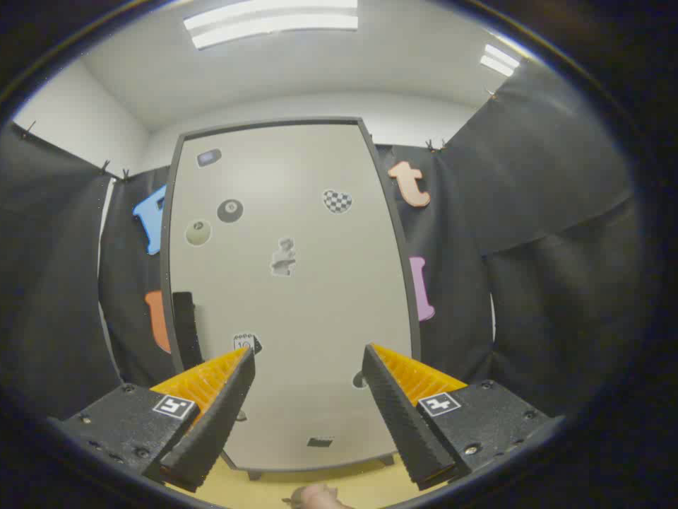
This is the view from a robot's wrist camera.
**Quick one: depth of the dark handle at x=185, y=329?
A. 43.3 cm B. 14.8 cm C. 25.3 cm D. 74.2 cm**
C.

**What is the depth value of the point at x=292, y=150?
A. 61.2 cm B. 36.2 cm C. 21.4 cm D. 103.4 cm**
B.

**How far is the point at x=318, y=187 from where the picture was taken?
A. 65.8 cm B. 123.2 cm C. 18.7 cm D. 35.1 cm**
D.

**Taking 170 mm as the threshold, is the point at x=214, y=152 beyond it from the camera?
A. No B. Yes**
B.

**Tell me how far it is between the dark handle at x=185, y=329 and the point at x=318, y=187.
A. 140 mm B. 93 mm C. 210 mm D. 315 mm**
D.

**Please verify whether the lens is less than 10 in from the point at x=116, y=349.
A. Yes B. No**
B.

